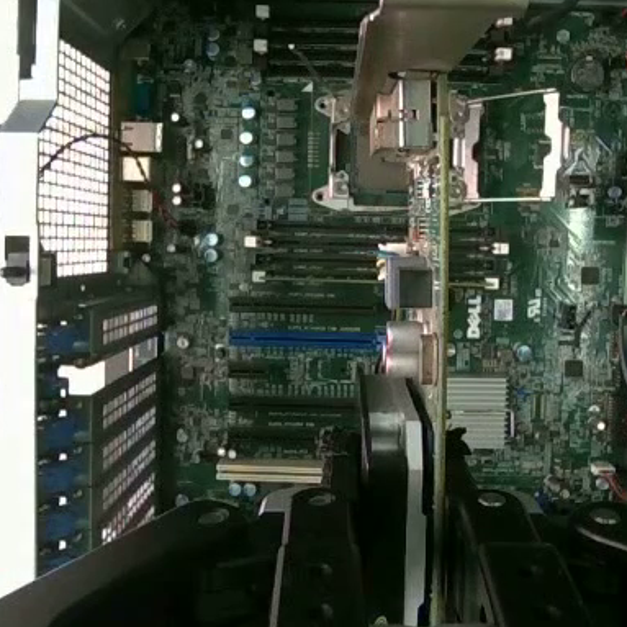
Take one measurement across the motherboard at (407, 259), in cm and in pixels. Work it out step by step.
Actual span ≈ 29.4 cm
Edge pixels: (139, 253), (623, 264)
Span in the image = √((623 - 139)² + (264 - 253)²) = 484 px
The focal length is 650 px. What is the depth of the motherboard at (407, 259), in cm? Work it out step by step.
Depth = focal length · actual span / span in the image = 650 · 29.4 / 484 = 39.5 cm
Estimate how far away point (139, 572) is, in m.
0.09
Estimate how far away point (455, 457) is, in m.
0.13
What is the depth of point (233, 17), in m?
0.39
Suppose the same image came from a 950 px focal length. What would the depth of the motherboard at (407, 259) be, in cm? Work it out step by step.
Depth = focal length · actual span / span in the image = 950 · 29.4 / 484 = 57.7 cm
